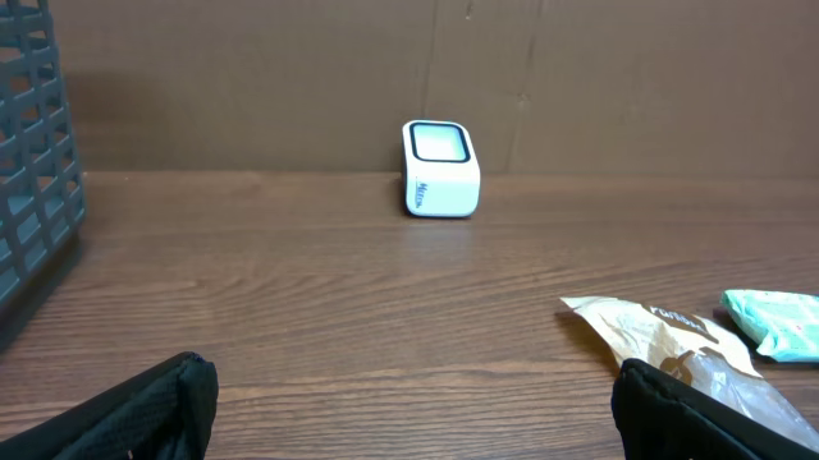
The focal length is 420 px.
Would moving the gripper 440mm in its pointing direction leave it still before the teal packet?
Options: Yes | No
No
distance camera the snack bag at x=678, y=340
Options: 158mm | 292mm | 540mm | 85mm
292mm
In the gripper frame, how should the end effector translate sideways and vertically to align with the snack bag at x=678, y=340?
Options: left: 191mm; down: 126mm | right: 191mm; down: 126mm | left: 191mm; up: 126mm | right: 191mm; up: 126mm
right: 191mm; down: 126mm
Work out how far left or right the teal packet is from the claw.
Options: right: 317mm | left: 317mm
right: 317mm
